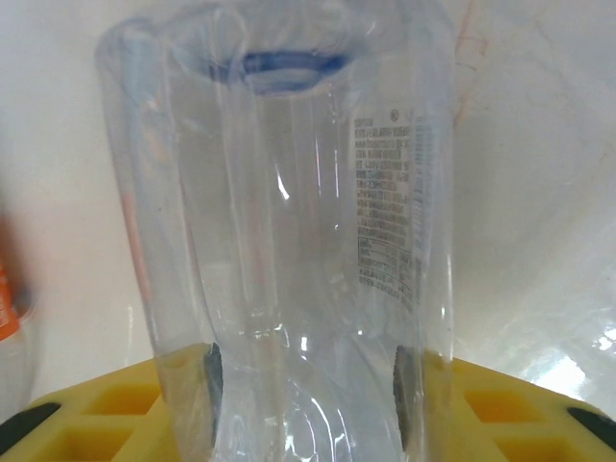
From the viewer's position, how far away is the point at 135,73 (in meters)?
0.12

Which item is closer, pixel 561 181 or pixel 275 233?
pixel 561 181

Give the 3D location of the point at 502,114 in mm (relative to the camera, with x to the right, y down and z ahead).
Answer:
(51, -30, 96)

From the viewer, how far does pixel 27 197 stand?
153 millimetres

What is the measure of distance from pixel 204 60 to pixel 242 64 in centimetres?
1.3

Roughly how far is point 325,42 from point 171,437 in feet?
0.32

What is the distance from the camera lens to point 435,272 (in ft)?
0.35

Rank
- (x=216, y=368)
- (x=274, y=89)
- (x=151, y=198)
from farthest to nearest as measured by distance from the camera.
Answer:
(x=151, y=198), (x=274, y=89), (x=216, y=368)

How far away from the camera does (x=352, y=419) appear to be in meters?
0.12

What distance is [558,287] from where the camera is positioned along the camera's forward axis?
0.326 ft

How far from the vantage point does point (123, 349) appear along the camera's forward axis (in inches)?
5.94

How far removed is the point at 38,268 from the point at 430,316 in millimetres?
157

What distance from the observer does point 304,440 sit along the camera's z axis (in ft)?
0.40

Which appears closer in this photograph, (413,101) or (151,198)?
(413,101)

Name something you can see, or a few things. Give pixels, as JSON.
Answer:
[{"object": "clear plastic bottle", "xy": [290, 220]}]

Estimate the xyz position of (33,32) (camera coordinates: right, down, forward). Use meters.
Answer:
(-0.100, -0.073, 0.137)

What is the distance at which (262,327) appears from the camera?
0.402 ft

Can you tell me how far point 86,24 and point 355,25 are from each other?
0.10 m
